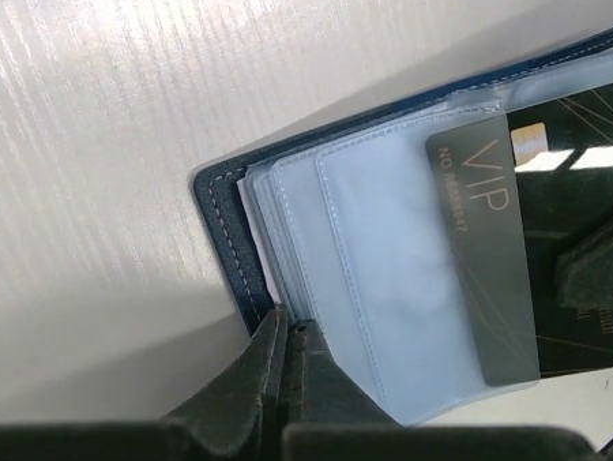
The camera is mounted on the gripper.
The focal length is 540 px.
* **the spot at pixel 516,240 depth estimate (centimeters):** 15
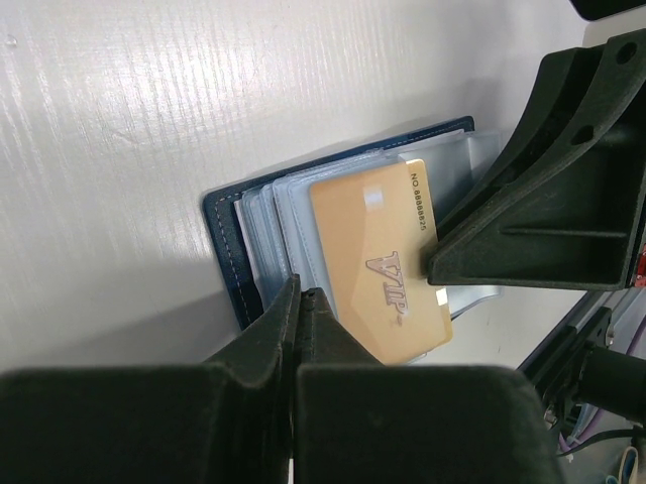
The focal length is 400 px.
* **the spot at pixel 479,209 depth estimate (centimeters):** 17
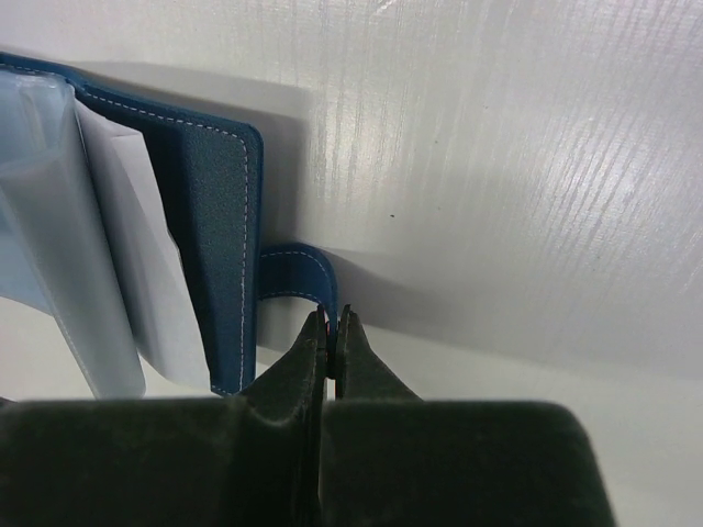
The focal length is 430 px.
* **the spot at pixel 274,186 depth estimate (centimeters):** 14
